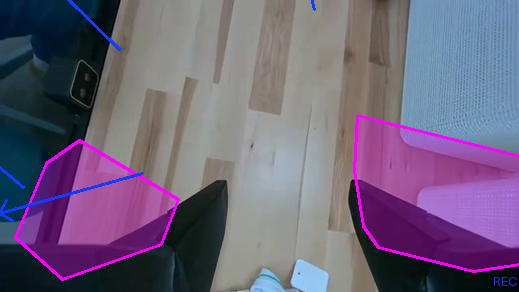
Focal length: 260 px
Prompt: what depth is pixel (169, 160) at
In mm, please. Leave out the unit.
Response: 332

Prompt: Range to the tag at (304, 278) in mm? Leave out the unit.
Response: 344

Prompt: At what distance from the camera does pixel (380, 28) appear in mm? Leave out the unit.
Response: 430

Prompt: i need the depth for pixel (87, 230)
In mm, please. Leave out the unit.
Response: 300

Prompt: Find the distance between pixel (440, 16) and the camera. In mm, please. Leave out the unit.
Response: 365

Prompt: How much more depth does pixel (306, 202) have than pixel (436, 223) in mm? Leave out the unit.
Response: 295

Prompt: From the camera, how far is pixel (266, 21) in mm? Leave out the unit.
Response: 390

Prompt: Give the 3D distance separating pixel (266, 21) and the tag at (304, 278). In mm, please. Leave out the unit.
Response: 369

